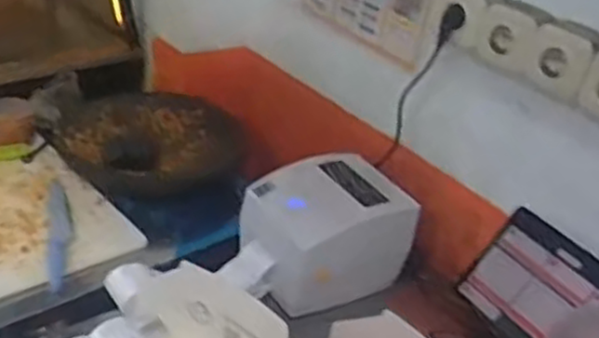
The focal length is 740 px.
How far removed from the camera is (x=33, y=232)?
1166 millimetres

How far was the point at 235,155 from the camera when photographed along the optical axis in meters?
1.363

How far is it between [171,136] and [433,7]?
21.44 inches

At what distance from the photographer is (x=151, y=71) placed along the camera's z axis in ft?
5.130

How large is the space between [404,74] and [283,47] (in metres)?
0.304

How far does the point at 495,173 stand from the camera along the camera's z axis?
1.174m

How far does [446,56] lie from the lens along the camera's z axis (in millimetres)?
1115

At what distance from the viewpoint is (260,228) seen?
111.7cm

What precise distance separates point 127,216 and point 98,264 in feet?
0.486

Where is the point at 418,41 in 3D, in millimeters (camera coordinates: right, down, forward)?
(178, -194, 1197)

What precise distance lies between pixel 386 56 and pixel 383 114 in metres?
0.096

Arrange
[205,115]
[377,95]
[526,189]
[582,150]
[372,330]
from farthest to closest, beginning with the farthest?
[205,115] > [377,95] > [526,189] > [582,150] > [372,330]

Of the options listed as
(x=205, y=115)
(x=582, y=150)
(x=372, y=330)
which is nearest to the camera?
(x=372, y=330)

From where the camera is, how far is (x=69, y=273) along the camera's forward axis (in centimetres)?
110.5

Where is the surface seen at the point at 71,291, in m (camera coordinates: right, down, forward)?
(-0.355, 0.191, 1.110)

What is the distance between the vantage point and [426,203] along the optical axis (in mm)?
1245

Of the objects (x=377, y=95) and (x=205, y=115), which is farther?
(x=205, y=115)

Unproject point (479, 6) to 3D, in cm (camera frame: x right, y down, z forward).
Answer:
(23.9, -21.8, 106.4)

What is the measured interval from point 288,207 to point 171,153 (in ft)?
1.245

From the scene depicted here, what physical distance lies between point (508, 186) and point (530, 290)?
0.178 m

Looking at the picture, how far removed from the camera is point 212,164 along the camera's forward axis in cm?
134.9

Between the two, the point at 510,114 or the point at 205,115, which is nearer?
the point at 510,114

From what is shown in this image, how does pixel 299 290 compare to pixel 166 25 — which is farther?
pixel 166 25
